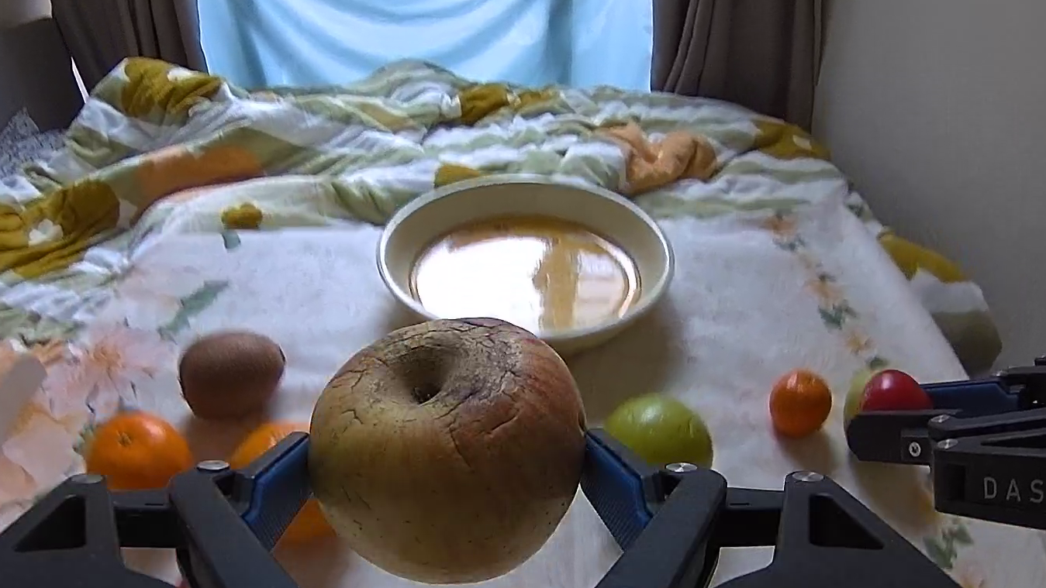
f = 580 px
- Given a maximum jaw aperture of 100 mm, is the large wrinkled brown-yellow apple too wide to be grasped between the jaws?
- no
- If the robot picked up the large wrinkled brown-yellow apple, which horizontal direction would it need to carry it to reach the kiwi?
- left
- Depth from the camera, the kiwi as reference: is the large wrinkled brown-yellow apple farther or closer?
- closer
